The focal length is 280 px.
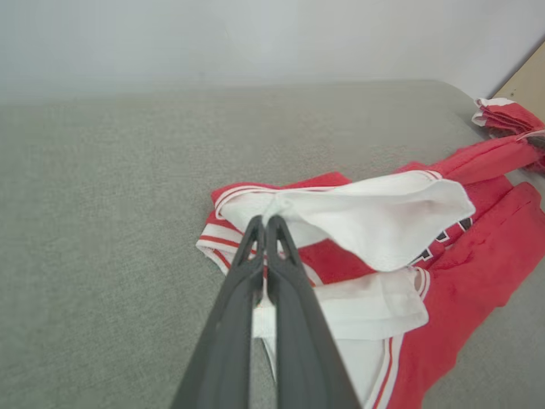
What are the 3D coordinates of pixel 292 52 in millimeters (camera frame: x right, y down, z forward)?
(38, -292, 542)

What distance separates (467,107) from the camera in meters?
0.50

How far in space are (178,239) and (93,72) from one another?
0.37m

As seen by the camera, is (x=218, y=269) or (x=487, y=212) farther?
(x=487, y=212)

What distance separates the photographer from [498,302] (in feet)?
0.79

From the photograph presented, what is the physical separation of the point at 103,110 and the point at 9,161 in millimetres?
90

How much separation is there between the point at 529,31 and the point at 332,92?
0.82 metres

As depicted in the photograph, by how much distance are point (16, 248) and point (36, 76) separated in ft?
1.14

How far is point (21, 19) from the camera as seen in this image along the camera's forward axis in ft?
1.03

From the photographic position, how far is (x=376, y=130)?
35.7 centimetres

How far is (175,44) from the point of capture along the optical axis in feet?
1.42

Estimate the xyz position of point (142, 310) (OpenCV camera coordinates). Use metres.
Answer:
(-0.078, 0.063, 0.158)

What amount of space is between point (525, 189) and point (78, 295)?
18.94 inches

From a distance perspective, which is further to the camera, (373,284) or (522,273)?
(522,273)

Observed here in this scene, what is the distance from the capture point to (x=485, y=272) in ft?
0.81

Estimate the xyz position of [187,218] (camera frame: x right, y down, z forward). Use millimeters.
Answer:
(-63, 10, 201)

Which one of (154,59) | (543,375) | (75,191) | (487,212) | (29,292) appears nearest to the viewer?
(29,292)

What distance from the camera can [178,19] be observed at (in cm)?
40.7

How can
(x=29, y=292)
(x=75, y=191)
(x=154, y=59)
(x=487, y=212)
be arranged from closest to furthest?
(x=29, y=292) < (x=75, y=191) < (x=487, y=212) < (x=154, y=59)

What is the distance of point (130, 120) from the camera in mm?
249

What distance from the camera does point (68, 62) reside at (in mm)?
378

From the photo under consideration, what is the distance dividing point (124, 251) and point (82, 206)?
0.150 feet
